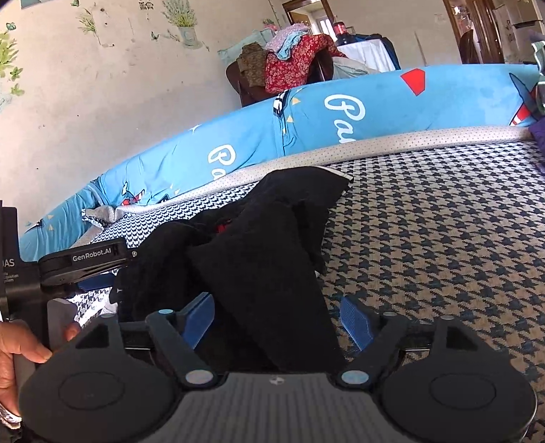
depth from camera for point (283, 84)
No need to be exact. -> 1.44 metres
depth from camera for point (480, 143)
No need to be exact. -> 0.41 metres
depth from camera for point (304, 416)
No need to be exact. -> 0.04 metres
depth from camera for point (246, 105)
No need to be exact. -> 1.63 metres
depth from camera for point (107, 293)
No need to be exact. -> 0.42 metres
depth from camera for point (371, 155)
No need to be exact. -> 0.51 metres
